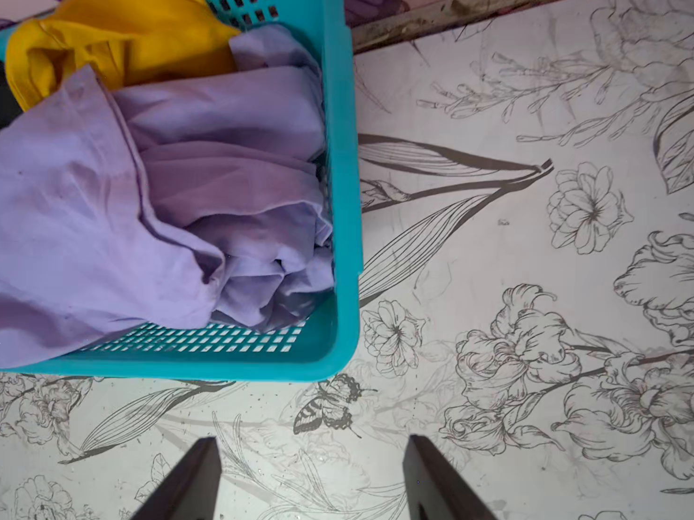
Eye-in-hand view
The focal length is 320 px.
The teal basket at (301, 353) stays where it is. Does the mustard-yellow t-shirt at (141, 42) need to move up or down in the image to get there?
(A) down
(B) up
A
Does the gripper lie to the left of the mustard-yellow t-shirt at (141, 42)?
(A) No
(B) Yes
A
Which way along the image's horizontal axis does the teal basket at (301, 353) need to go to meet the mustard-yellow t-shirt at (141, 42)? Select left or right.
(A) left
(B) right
A
